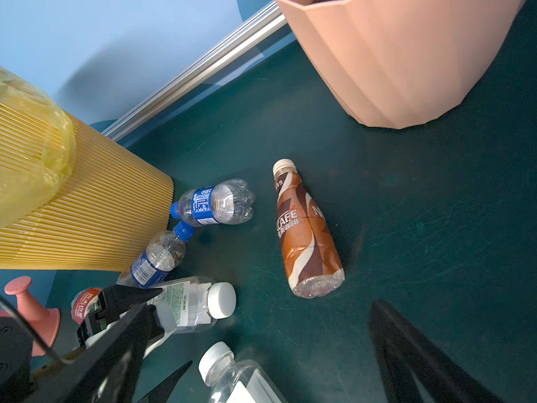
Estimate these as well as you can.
The separation between the fingertips and the brown bottle @ (307, 233) measures 150 mm.
Measured left/right from the fingertips, the white-capped bottle @ (195, 303) sits 71 mm left.
The side offset from the fingertips to the flower pot @ (399, 62) works out to 117 mm right.
The blue-labelled bottles @ (217, 203) lies roughly 235 mm from the fingertips.
The lateral move that lines the hand up with the bin @ (66, 216) is 250 mm left.
For the fingertips to be even with the white-capped bottle @ (195, 303), the arm must advance 142 mm.
